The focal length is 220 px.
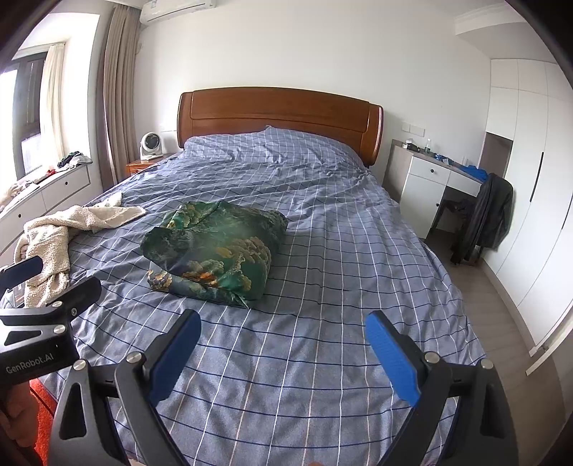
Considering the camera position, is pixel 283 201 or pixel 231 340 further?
pixel 283 201

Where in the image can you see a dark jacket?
(491, 215)

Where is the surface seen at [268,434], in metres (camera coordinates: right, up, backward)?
(-0.020, -0.264, -0.229)

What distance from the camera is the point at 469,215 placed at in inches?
57.23

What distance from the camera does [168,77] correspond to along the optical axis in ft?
4.780

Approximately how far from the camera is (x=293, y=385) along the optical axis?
301mm

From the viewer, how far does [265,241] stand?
1.649 feet

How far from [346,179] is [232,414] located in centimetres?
130.1

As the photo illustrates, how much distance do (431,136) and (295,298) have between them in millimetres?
2130

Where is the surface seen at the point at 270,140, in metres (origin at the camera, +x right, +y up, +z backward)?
(-0.084, 0.770, -1.441)

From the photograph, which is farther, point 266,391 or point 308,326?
point 308,326

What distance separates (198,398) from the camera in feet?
0.865

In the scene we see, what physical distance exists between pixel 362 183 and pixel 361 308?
3.296 ft

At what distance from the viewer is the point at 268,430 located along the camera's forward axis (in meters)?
0.236

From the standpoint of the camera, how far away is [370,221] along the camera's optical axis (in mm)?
823

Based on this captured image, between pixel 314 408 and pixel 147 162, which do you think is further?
pixel 147 162

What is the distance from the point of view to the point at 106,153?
5.026 feet

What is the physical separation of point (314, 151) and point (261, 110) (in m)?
0.630
